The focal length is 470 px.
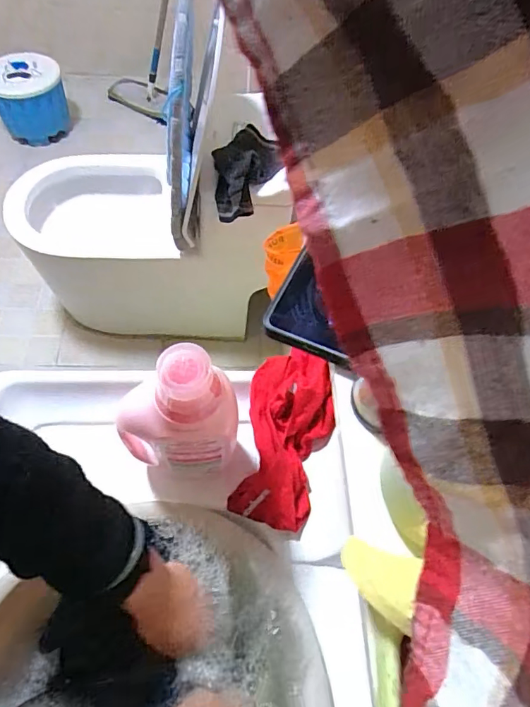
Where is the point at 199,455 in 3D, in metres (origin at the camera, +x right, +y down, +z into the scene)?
(-0.067, 0.102, 0.485)

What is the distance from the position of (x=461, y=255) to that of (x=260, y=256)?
1.08m

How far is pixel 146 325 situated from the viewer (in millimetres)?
1419

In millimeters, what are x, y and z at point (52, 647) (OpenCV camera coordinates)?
(-222, 306, 511)

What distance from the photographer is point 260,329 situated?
1.44 m

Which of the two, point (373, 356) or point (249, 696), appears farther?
point (249, 696)

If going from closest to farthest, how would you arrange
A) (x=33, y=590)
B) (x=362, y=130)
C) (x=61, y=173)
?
1. (x=362, y=130)
2. (x=33, y=590)
3. (x=61, y=173)

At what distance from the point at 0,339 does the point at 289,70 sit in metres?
1.56

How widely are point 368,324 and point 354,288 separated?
0.035 ft

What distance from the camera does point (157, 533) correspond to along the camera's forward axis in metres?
0.55

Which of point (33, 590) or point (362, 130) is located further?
point (33, 590)

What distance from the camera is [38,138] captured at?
1.75 meters

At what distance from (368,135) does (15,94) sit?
75.39 inches

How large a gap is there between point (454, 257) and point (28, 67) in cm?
196.2

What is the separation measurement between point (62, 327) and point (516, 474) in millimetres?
1506

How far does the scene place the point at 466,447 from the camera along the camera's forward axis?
0.12m

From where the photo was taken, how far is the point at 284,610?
0.52 meters

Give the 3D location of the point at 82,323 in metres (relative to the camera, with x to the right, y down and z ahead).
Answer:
(-0.559, -0.094, 1.437)

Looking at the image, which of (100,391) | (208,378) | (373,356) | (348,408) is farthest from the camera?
(100,391)

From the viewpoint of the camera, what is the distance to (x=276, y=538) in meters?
0.57

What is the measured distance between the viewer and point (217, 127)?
1187 mm

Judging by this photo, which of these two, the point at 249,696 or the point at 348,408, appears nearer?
the point at 348,408

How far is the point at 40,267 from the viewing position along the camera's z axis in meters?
1.18
